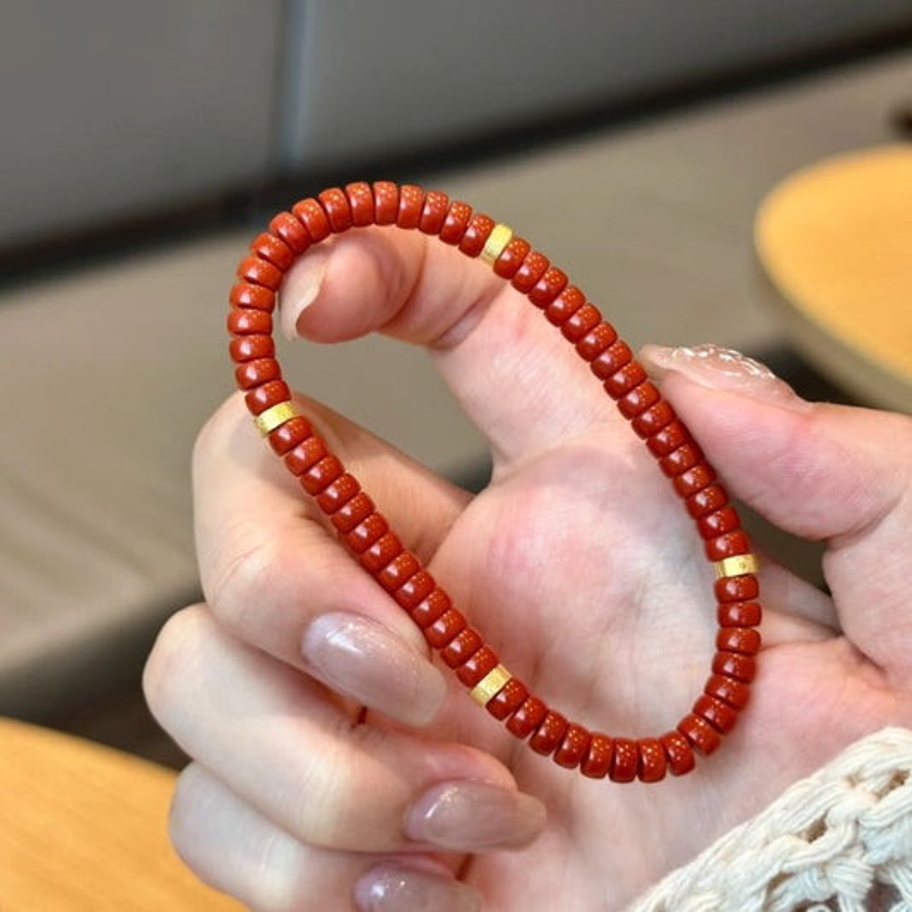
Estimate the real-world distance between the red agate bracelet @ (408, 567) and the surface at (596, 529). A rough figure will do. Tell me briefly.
Approximately 31 millimetres.
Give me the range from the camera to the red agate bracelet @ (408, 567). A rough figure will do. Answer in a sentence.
The camera is 203 millimetres from the red agate bracelet @ (408, 567).
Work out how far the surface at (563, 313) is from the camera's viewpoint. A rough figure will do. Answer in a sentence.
It's roughly 212 millimetres from the lens.
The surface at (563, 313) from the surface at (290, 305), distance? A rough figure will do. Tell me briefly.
Somewhere around 29 millimetres.
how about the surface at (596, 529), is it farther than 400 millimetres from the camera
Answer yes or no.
no
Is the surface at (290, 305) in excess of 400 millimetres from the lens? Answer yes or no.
no
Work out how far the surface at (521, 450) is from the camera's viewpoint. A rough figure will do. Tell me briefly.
Close to 231 millimetres.
